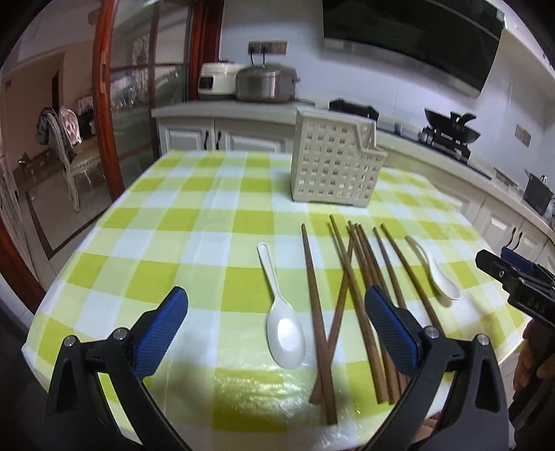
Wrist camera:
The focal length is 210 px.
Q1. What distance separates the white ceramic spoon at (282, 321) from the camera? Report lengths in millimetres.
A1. 170

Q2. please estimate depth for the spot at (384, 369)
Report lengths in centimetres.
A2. 14.8

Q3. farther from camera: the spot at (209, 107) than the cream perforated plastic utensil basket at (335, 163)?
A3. Yes

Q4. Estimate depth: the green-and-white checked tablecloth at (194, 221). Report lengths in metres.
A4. 0.294

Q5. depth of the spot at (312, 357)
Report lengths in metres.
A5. 0.161

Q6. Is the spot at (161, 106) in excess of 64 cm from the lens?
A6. Yes

